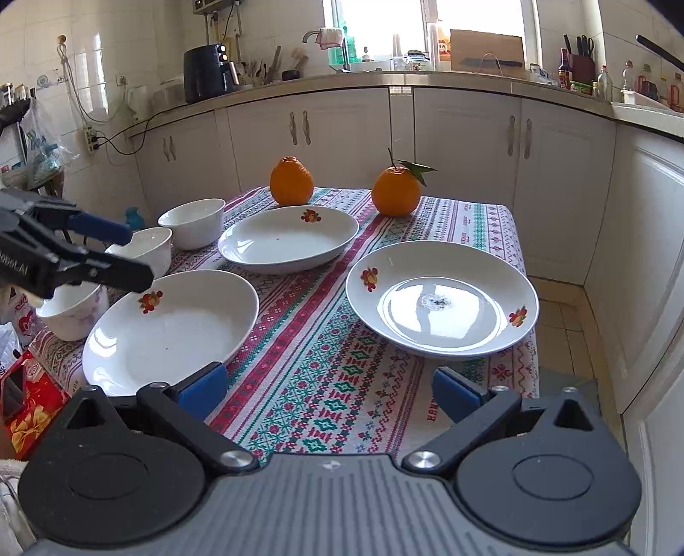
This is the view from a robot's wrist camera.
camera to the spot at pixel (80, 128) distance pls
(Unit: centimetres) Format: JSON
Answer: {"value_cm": 119.5}
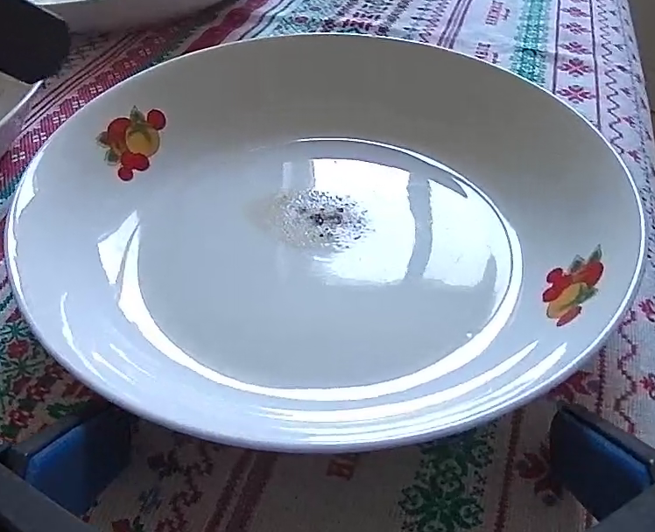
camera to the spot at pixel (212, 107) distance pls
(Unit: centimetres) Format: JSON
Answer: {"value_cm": 23.6}
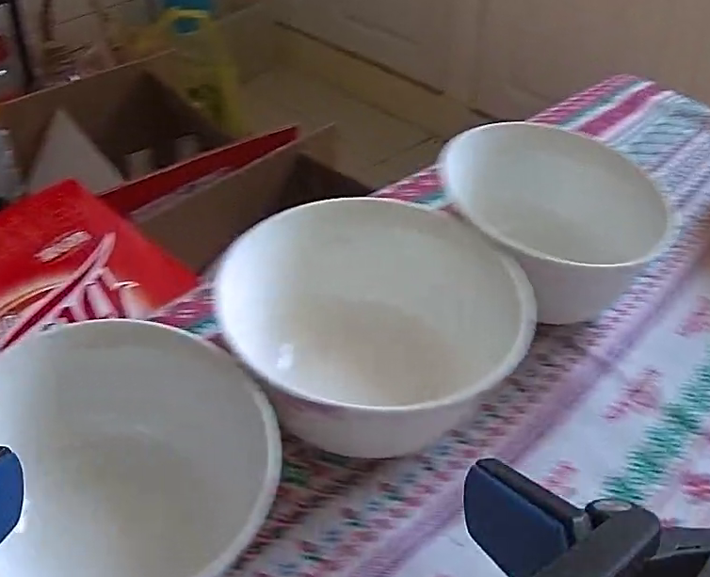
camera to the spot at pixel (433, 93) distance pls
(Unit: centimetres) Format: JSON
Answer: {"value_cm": 148.6}
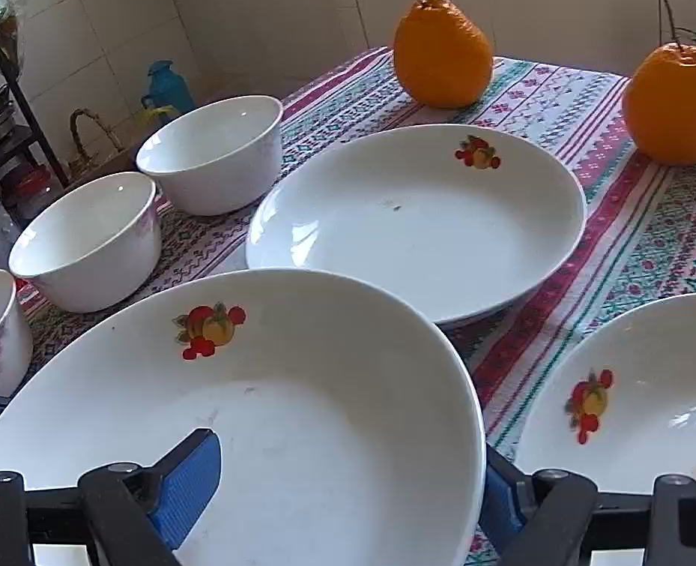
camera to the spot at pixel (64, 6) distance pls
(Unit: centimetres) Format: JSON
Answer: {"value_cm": 147.6}
